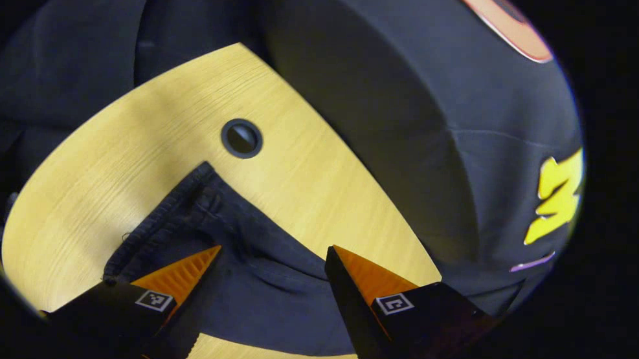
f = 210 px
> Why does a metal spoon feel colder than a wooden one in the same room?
Metal conducts heat away from your hand faster than wood does.
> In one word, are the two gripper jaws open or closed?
Open
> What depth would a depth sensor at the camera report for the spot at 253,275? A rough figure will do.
0.19 m.
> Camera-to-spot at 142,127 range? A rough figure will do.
0.15 m.
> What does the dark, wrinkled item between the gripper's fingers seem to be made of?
Dark woven fabric
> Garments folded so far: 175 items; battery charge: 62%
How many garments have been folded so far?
So far, 175 garments have been folded.
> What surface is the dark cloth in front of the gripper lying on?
It is lying on a light wood-grain tabletop.
